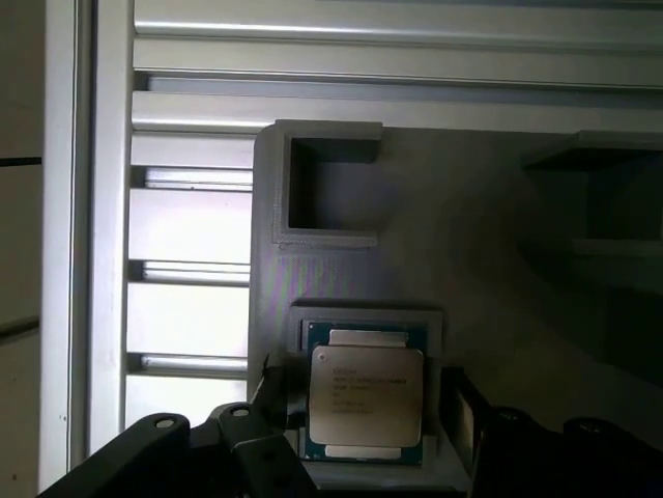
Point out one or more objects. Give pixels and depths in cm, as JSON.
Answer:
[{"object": "cpu", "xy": [368, 403], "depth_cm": 15.1}]

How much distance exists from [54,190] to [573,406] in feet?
0.765

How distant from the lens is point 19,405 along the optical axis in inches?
40.42

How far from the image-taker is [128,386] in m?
0.174

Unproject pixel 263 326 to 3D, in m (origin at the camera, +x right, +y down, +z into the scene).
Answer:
(-0.028, 0.029, 0.165)

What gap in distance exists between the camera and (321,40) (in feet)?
0.551

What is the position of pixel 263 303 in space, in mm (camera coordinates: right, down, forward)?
(-28, 20, 164)

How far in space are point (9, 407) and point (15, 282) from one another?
0.320 meters

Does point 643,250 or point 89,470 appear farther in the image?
point 643,250

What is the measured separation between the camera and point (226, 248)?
172mm

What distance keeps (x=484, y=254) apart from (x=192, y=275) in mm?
121

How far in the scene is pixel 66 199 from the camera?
170mm

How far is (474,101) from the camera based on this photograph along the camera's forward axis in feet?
0.555

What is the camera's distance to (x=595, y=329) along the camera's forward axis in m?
0.165

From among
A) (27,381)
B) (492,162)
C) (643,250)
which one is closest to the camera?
(643,250)

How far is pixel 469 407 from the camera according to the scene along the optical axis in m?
0.119

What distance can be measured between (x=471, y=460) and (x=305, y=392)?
65mm
